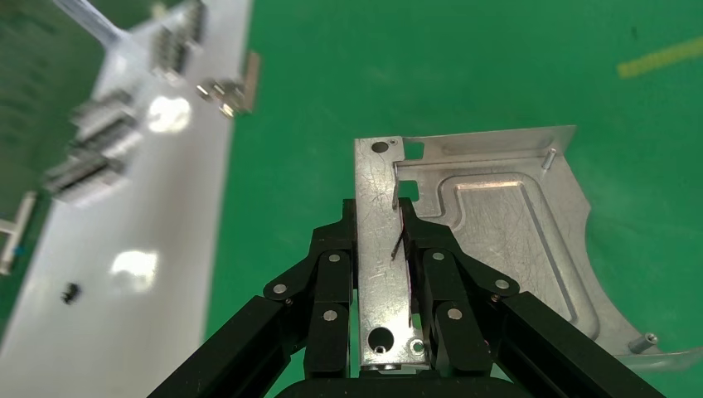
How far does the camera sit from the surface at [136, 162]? 59.2 cm.
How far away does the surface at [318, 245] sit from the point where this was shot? 13.0 cm.
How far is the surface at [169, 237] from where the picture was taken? 48.8 cm.
